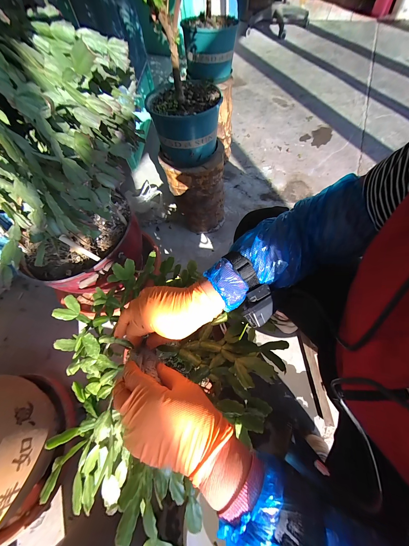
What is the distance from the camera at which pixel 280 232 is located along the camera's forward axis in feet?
0.956

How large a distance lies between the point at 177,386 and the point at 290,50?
2444mm

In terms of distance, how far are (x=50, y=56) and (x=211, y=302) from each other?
45.7 cm

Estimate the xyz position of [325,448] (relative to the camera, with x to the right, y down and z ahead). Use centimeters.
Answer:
(29.4, 42.5, 49.5)

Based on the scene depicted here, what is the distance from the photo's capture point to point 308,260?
0.287 m

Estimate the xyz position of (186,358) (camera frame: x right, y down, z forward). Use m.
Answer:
(-0.029, 0.138, 0.331)

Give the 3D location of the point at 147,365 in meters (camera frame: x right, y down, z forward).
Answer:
(-0.081, 0.131, 0.289)

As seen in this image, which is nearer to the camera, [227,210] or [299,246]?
[299,246]

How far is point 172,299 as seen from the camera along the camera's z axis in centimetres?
29.8

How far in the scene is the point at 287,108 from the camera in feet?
4.304

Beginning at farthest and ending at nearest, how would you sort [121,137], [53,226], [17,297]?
[17,297]
[121,137]
[53,226]

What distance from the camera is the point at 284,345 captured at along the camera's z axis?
339 mm

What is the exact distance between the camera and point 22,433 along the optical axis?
16.39 inches

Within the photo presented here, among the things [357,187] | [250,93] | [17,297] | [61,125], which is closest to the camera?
[357,187]

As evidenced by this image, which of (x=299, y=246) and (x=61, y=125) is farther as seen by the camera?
(x=61, y=125)

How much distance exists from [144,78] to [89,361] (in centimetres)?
153.2

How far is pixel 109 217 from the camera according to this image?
0.399 metres

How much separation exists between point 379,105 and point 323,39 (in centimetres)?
115.7

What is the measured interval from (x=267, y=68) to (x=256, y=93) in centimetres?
39.3

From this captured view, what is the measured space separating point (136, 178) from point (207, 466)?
115.7 cm

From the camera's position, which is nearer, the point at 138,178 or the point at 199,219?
the point at 199,219

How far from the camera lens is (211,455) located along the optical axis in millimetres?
197

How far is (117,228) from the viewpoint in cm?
57.8
